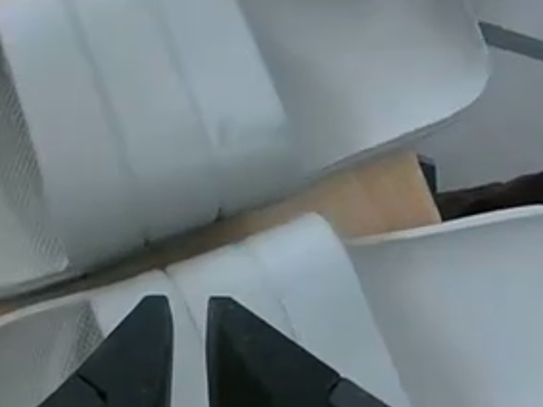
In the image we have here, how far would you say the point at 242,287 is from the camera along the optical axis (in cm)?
16.0

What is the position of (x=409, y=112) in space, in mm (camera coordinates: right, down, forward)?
(46, -32, 233)

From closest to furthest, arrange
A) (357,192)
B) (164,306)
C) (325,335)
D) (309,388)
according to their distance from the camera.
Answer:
(309,388), (164,306), (325,335), (357,192)

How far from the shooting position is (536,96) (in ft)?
6.33

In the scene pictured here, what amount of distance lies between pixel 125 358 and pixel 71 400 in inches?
0.51

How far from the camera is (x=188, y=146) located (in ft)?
0.54

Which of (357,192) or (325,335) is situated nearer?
(325,335)

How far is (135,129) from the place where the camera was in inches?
6.58

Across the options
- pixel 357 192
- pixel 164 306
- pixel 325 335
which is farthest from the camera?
pixel 357 192

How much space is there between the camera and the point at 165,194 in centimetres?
16.6

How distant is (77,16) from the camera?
181mm

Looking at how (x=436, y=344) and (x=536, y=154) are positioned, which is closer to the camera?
(x=436, y=344)

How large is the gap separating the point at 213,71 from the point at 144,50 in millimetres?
22

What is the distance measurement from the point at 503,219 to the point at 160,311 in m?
0.17

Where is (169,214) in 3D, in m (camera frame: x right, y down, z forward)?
(-0.028, 0.003, 0.170)

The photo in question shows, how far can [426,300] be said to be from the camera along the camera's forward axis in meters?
0.22

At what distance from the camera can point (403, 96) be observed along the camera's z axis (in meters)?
0.23

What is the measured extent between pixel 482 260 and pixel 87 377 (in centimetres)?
18.0

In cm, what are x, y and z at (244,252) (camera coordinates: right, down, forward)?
(-0.8, 1.3, 16.5)

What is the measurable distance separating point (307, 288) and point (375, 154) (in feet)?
0.26

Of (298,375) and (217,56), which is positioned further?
(217,56)

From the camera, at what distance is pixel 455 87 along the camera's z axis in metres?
0.25
